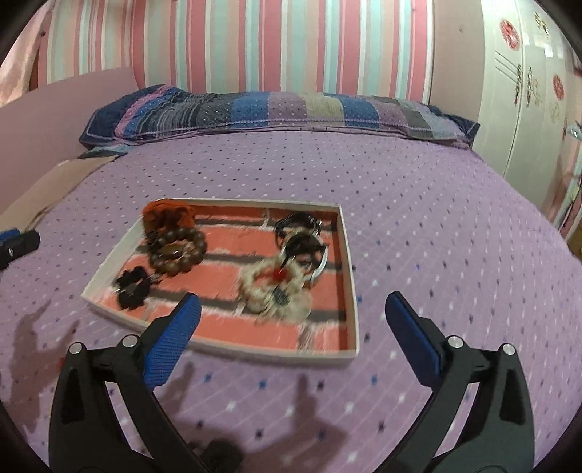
Work out how far the spot at pixel x=164, y=114 is from the spot at pixel x=316, y=158. Give it in centimeters. No need to be exact. Say it as you would aloud.
Eighty-five centimetres.

Does the spot at pixel x=439, y=300 sit beyond the 18 centimetres mark from the camera?
Yes.

Compute the norm of the vector from the spot at pixel x=268, y=415 to the spot at pixel x=439, y=300. Give it in centimeters. No need to be exact. Say it as you would aloud.
Twenty-five centimetres.

The spot at pixel x=250, y=217 closer than the spot at pixel x=316, y=158?
Yes.

Estimate the camera's range to the spot at pixel x=164, y=114. Give it in centimeters. No need to be exact. Say it as you would aloud.
Eighty-nine centimetres.

